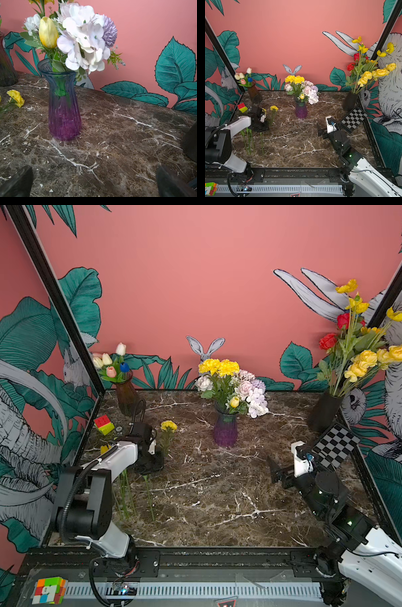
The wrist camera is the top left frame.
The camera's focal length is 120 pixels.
Q1. So is the yellow tulip @ 48,33 left of the fingers, or right of them?
A1. left

Q2. From the fingertips, how far forward (along the gripper axis) is the yellow tulip @ 48,33 in m? No need to be exact.
A2. 0.16 m

Q3. How far above or below the gripper's pointing line is the yellow tulip @ 48,33 in the wrist camera image in m? No need to be exact.
A3. 0.09 m up

